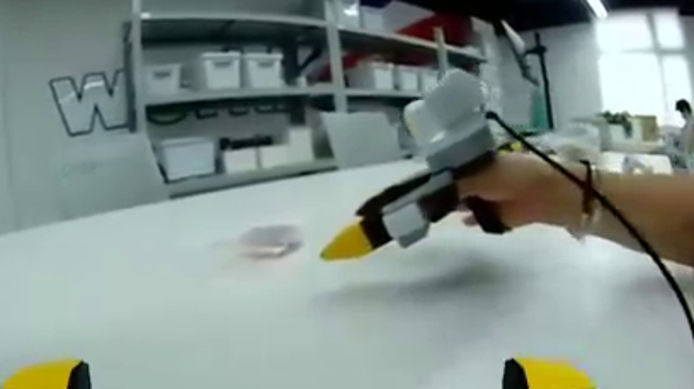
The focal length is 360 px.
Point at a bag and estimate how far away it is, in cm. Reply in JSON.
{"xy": [271, 242], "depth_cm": 46.6}
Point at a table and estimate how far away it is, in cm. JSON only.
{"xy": [255, 362], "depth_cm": 20.4}
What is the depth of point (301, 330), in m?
0.240
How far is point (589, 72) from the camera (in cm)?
313.0
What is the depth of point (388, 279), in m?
0.315
